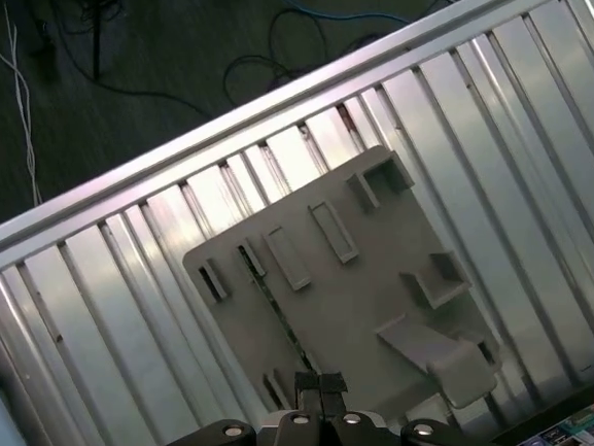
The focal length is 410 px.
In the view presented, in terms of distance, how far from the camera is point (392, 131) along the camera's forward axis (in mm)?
377

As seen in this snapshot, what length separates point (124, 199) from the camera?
360 mm

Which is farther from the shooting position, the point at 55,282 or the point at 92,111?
the point at 92,111

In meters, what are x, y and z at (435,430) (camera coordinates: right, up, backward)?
(0.039, -0.058, -0.113)

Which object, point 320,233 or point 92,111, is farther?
point 92,111

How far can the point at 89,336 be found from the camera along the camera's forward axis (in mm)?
352

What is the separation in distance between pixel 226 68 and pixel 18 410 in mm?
1064

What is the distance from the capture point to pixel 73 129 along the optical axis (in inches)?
46.35

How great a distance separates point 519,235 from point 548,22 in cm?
20.4

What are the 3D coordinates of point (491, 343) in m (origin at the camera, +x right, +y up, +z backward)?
(0.174, -0.108, -0.361)

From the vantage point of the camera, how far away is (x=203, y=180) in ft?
1.200

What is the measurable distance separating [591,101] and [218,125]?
0.349 meters

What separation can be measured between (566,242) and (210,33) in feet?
3.729

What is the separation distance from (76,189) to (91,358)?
0.492 ft

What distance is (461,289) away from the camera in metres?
0.324

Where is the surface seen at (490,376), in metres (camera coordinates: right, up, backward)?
(0.106, -0.084, -0.221)

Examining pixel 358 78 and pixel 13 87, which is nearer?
pixel 358 78

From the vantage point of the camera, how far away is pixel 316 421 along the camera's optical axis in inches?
4.46

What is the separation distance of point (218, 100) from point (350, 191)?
941 millimetres

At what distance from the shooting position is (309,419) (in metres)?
0.115

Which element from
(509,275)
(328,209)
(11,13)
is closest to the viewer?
(328,209)

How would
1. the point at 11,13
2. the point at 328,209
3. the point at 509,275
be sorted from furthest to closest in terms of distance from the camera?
the point at 11,13 > the point at 509,275 > the point at 328,209

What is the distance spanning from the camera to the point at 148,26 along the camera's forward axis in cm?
120.8
